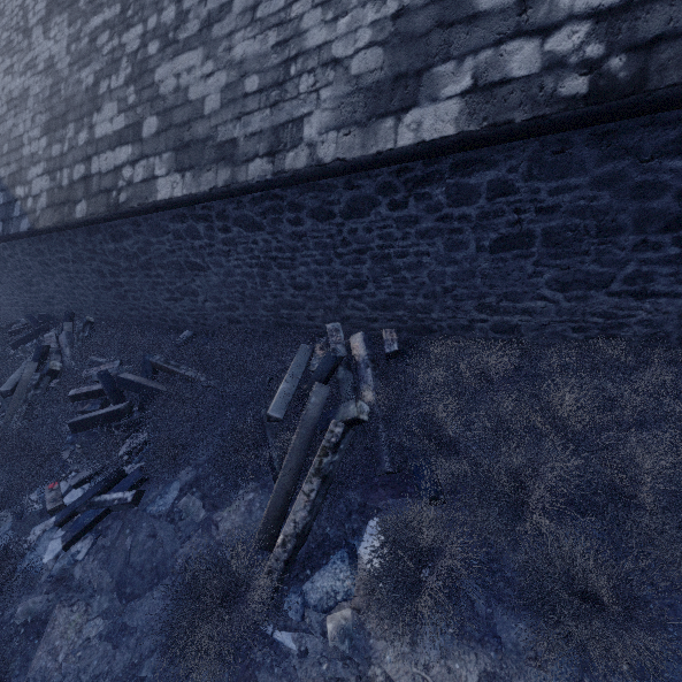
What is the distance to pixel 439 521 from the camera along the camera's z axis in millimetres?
3648

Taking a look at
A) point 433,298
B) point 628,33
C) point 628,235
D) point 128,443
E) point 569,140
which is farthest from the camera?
point 128,443

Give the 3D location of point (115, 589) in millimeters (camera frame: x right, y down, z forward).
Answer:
(-2648, 2919, 4170)

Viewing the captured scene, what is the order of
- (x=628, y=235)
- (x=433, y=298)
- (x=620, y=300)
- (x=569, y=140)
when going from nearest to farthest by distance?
(x=569, y=140) → (x=628, y=235) → (x=620, y=300) → (x=433, y=298)

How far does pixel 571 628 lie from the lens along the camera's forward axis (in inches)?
101

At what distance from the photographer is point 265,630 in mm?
3284

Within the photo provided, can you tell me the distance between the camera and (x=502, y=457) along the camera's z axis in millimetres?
3537

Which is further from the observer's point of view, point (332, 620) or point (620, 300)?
point (620, 300)

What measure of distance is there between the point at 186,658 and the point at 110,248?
20.7 ft

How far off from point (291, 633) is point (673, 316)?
477 cm

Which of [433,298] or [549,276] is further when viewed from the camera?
[433,298]

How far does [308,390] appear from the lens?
195 inches

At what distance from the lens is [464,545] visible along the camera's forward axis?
336 cm

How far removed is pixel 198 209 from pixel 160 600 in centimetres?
483

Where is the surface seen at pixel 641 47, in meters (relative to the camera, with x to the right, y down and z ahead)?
(2.00, -1.96, 2.57)

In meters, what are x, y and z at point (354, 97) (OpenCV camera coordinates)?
(0.13, -2.34, 3.61)

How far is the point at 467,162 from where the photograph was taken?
3433mm

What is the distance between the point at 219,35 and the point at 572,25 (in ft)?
12.9

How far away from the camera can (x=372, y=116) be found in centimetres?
351

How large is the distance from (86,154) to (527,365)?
732cm

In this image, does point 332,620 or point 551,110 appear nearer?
point 551,110

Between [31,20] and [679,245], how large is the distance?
36.2ft

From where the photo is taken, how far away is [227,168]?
4.38 metres
